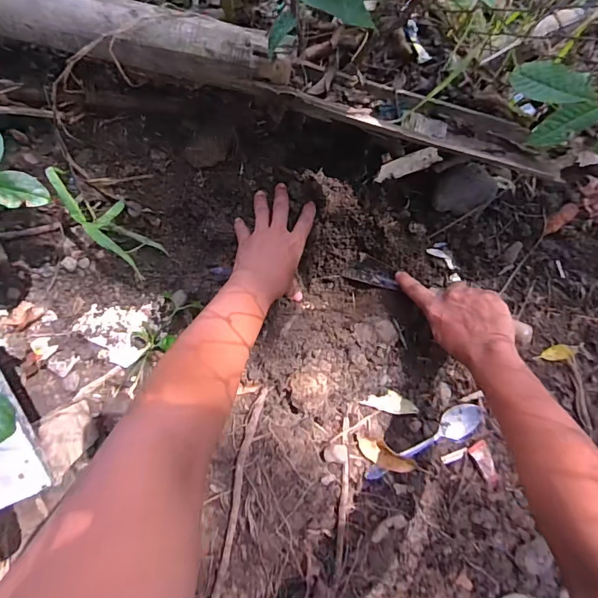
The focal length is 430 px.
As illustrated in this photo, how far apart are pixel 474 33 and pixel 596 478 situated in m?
0.442

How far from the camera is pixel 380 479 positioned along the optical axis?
1.799 feet

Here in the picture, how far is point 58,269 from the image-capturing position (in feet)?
1.824

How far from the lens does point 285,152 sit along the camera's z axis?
1.793ft

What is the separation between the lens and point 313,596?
0.516m

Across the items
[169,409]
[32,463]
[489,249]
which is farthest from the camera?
[489,249]

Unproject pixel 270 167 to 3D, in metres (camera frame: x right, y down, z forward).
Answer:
(-0.035, -0.171, 0.546)

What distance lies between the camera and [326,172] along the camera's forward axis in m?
0.553

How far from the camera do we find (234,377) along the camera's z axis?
332mm

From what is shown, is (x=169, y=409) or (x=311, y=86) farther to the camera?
(x=311, y=86)

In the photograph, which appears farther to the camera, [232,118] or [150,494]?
[232,118]

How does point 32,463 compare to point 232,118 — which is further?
point 232,118

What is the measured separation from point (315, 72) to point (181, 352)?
13.37 inches

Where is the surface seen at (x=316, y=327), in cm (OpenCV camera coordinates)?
(2.4, 3.5, 56.1)

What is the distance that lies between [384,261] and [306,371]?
18.1 cm

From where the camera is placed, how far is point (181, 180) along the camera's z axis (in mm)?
538

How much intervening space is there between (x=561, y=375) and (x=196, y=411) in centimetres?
49.8

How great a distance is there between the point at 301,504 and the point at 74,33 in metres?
0.563

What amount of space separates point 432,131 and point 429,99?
0.113ft

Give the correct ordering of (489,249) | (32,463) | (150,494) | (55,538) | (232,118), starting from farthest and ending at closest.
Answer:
1. (489,249)
2. (232,118)
3. (32,463)
4. (150,494)
5. (55,538)

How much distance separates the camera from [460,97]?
0.504 m

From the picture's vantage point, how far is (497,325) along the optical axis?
44.8 cm

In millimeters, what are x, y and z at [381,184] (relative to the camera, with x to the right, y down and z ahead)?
(110, -152, 552)
